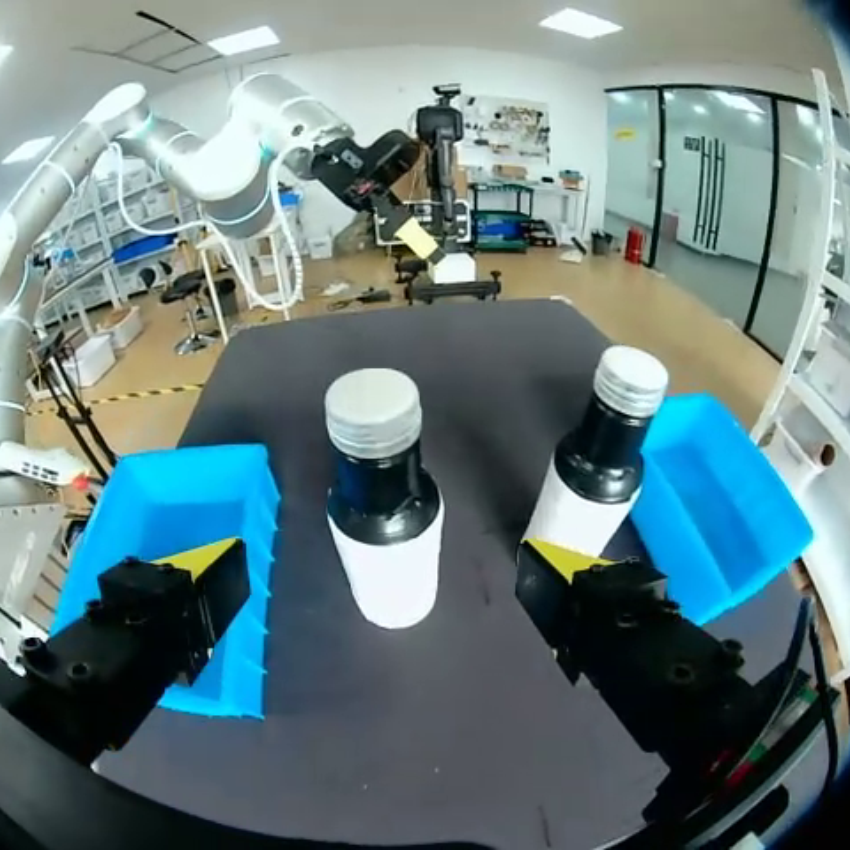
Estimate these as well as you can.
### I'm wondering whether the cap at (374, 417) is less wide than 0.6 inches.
Nope.

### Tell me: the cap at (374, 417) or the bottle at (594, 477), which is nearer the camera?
The cap.

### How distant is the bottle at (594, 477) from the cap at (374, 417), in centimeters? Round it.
About 13 centimeters.

